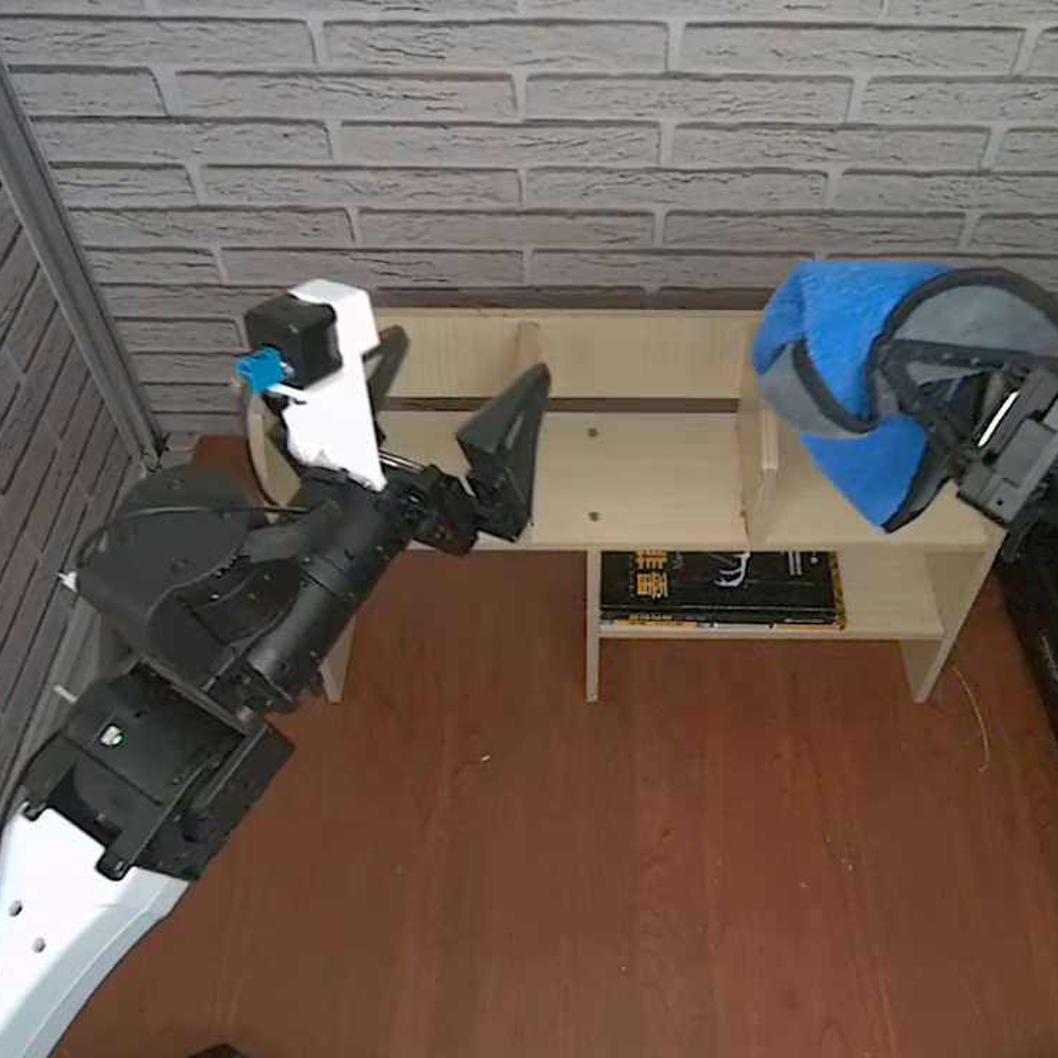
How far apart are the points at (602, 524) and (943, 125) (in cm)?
51.0
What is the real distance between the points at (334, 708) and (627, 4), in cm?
69.1
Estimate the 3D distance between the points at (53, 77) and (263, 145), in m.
0.184
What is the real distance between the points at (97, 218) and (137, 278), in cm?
7.4
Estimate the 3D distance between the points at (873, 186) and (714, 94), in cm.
18.8
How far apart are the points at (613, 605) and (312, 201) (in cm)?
50.6
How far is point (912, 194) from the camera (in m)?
1.019
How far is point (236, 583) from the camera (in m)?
0.397
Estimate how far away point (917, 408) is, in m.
0.486
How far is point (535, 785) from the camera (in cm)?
95.9
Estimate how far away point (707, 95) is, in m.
0.941
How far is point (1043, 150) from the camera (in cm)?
98.3
